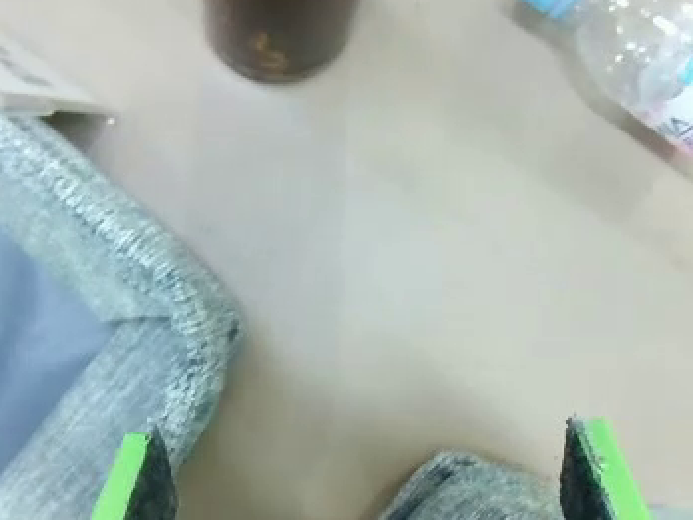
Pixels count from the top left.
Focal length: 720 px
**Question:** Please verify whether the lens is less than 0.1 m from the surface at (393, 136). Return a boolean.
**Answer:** false

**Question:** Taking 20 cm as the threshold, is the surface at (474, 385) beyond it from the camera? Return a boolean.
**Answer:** true

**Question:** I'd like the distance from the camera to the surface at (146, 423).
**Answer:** 21.2 cm or so.

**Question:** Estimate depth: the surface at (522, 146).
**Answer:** 27.4 cm from the camera.

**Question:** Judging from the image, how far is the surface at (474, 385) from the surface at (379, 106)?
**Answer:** That's roughly 11.0 cm.

